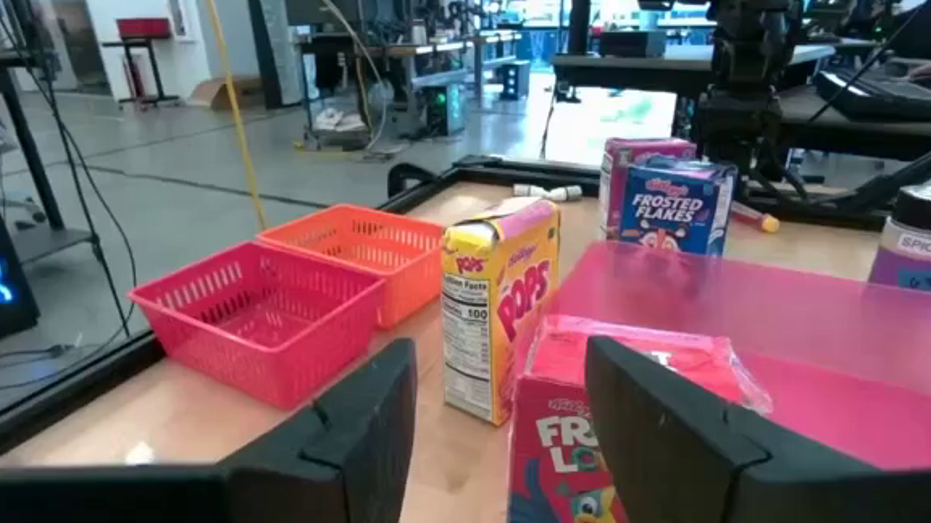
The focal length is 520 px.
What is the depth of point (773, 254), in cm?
54.4
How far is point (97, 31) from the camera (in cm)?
488.8
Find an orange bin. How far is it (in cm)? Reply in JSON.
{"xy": [386, 242], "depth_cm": 50.5}
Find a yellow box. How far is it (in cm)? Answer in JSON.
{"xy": [500, 247], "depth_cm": 27.6}
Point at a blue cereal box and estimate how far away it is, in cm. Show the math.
Location: (676, 191)
Edge pixels: (669, 248), (684, 162)
Span in pixels = sqrt((684 - 669)**2 + (248 - 162)**2) = 87 px
Real span ~ 6.6 cm
Depth = focal length * real span / span in pixels = 520 * 6.6 / 87 = 39.4 cm
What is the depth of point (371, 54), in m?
3.824
